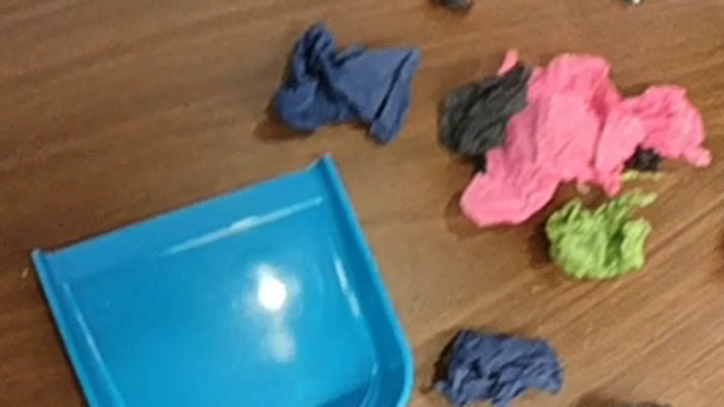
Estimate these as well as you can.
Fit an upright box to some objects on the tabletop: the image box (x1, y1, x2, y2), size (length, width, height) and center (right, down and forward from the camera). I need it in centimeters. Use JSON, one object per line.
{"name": "navy blue cloth", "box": [275, 22, 421, 142], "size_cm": [5.5, 4.8, 2.9], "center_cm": [-0.7, -4.7, 28.8]}
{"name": "pink cloth", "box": [462, 55, 710, 226], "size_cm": [13.6, 7.2, 3.8], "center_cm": [10.2, -3.7, 30.9]}
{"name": "green cloth", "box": [545, 191, 657, 279], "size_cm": [5.9, 3.6, 2.3], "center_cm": [10.9, 1.7, 30.2]}

